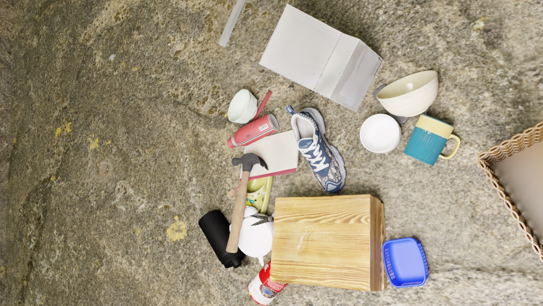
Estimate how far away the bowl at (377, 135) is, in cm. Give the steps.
Opposite edges: (359, 133), (401, 133)
Real size parallel to the image plane ≈ 11.1 cm
Size in pixels = 401 - 359 = 42 px
Focal length ≈ 390 px
Distance from the camera = focal length * real size / size in pixels = 390 * 11.1 / 42 = 103.1 cm
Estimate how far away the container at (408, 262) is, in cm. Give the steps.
Opposite edges: (405, 237), (405, 287)
Real size parallel to the image plane ≈ 12.4 cm
Size in pixels = 287 - 237 = 50 px
Distance from the camera = focal length * real size / size in pixels = 390 * 12.4 / 50 = 96.7 cm
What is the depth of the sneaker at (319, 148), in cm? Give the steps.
Opposite edges: (289, 105), (332, 192)
Real size parallel to the image plane ≈ 27.5 cm
Size in pixels = sqrt((332 - 289)^2 + (192 - 105)^2) = 97 px
Distance from the camera = focal length * real size / size in pixels = 390 * 27.5 / 97 = 110.6 cm
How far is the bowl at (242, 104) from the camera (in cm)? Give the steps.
Opposite edges: (242, 88), (242, 123)
Real size parallel to the image plane ≈ 11.5 cm
Size in pixels = 123 - 88 = 35 px
Distance from the camera = focal length * real size / size in pixels = 390 * 11.5 / 35 = 128.1 cm
